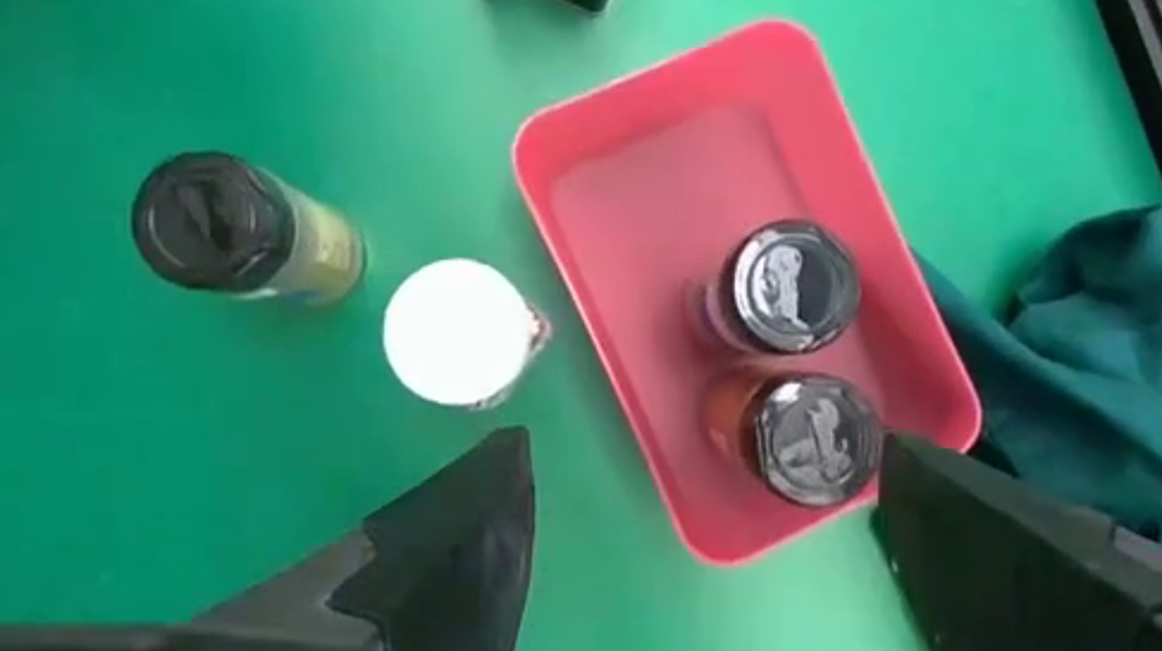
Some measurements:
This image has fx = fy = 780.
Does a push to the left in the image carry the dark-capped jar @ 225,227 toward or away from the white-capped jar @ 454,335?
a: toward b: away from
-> b
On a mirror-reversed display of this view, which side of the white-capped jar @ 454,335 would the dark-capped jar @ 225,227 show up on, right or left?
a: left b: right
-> b
